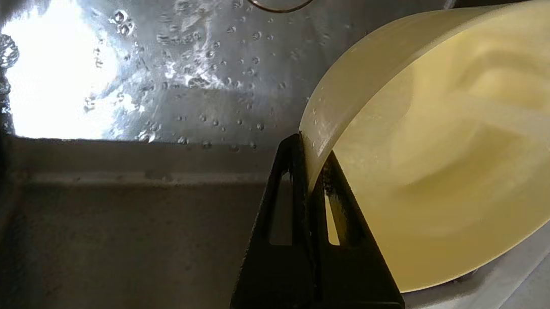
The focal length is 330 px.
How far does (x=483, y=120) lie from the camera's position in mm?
163

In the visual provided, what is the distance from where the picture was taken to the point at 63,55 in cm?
29.7

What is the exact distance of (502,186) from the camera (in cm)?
16.3

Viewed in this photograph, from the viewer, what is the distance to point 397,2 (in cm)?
41.8

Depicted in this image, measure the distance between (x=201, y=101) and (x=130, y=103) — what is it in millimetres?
76

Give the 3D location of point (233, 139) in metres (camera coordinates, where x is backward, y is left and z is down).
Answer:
(-0.420, 0.054, -0.019)

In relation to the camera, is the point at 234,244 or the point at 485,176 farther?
the point at 234,244

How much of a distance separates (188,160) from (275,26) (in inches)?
7.32

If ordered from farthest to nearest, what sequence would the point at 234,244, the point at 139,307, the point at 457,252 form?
the point at 234,244 > the point at 139,307 > the point at 457,252

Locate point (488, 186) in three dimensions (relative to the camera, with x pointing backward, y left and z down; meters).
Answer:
(-0.166, -0.108, 0.016)

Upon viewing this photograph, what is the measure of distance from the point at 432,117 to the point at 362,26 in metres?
0.286

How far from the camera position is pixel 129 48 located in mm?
317

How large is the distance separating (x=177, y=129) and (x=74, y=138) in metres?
0.105

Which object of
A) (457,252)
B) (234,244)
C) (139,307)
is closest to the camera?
(457,252)

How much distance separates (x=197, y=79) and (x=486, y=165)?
0.289 meters

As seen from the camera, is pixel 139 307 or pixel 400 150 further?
pixel 139 307

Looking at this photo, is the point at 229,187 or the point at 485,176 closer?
the point at 485,176

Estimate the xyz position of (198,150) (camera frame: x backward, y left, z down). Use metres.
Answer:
(-0.402, 0.095, -0.004)

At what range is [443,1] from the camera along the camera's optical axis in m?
0.435

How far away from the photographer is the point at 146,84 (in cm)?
34.1

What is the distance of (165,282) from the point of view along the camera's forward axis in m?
0.274

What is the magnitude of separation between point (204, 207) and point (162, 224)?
55mm

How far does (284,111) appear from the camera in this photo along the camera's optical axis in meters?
0.437
